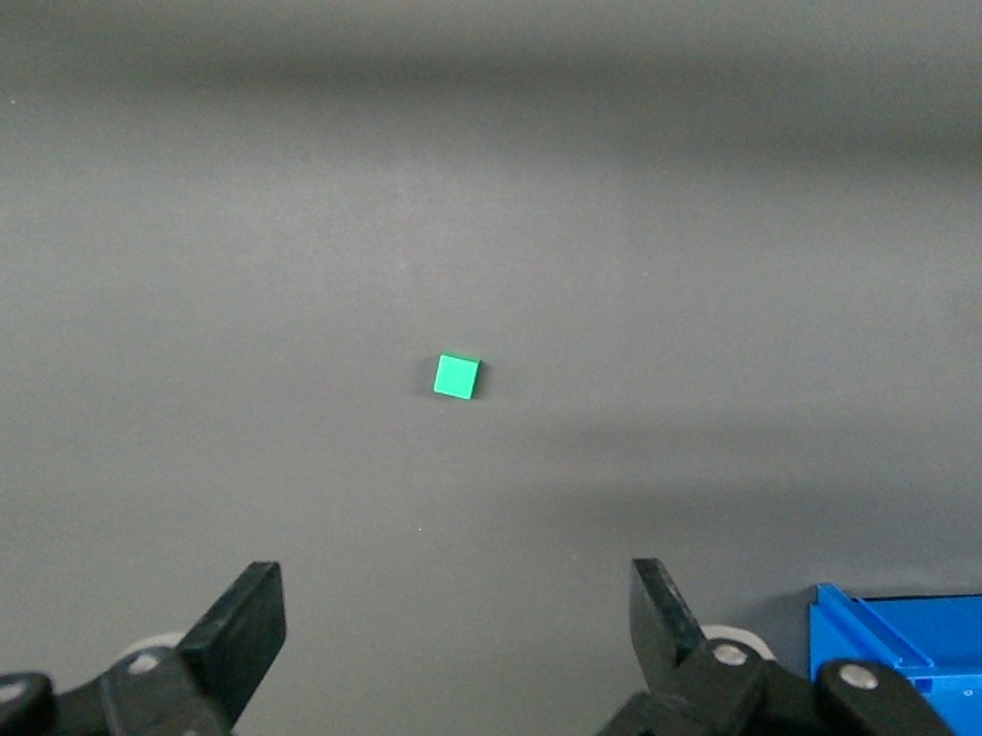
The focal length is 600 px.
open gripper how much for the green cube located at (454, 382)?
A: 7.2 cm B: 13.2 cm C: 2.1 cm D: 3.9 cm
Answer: D
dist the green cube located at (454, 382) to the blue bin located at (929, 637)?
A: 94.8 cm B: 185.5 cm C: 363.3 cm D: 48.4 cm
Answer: D
